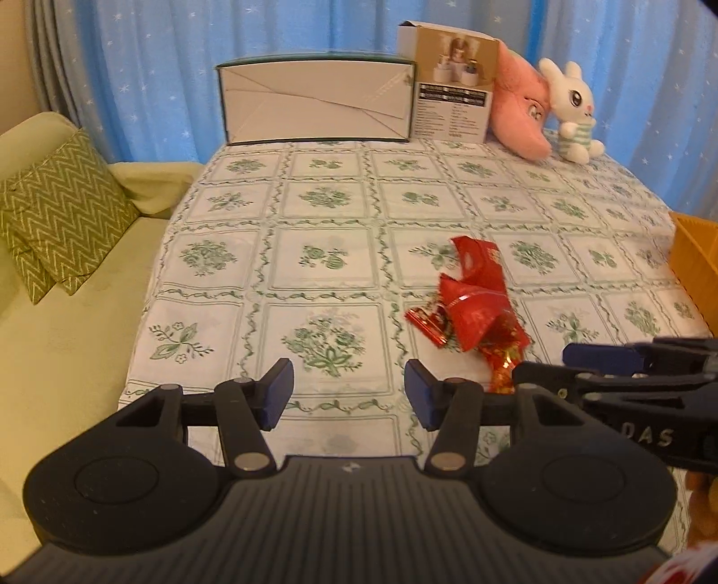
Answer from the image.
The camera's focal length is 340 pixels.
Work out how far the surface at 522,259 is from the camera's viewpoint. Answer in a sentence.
Seen from the camera, the surface at 522,259 lies at a depth of 28.7 centimetres.

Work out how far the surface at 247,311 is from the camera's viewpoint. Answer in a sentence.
Seen from the camera, the surface at 247,311 lies at a depth of 23.5 centimetres.

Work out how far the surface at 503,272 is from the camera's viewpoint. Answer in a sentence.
Seen from the camera, the surface at 503,272 lies at a depth of 27.5 centimetres.

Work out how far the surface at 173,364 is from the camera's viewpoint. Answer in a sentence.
Seen from the camera, the surface at 173,364 lies at a depth of 20.0 centimetres.

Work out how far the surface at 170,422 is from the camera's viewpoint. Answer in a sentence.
Seen from the camera, the surface at 170,422 lies at a depth of 6.9 centimetres.

